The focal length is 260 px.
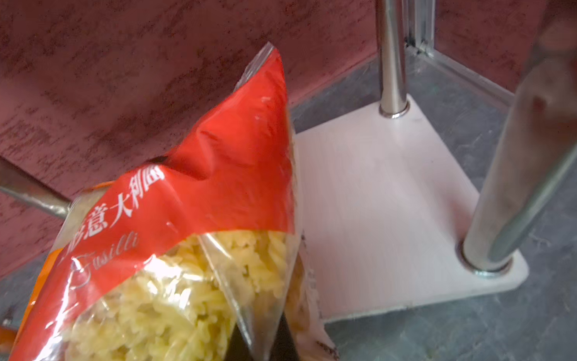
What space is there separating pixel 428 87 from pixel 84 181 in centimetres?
60.4

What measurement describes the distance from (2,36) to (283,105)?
16.15 inches

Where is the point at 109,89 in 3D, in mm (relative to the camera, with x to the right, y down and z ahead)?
(-277, -132, 368)

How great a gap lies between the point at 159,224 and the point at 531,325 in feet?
0.94

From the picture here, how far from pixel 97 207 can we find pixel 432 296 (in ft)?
0.73

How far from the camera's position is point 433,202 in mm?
237

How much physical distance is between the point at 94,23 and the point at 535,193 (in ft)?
1.48

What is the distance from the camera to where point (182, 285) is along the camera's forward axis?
0.10m

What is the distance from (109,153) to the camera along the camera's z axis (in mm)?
438

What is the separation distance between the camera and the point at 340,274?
0.23 metres

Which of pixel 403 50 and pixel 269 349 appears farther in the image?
pixel 403 50

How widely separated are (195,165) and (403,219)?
0.626 feet

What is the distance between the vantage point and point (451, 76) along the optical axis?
385mm

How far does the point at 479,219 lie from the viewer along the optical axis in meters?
0.17

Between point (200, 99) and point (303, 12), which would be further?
point (200, 99)

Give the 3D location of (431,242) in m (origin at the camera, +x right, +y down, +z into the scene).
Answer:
(0.110, 0.045, 0.221)

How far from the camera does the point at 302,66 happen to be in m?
0.46

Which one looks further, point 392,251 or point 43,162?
point 43,162

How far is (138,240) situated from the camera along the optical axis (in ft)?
0.34

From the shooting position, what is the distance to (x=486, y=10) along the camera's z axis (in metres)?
0.37

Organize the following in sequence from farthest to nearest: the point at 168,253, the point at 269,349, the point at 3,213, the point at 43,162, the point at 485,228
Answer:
1. the point at 3,213
2. the point at 43,162
3. the point at 485,228
4. the point at 168,253
5. the point at 269,349

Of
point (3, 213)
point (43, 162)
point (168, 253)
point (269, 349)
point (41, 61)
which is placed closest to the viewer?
point (269, 349)

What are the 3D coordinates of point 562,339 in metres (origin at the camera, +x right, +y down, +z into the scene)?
(0.198, 0.108, 0.222)
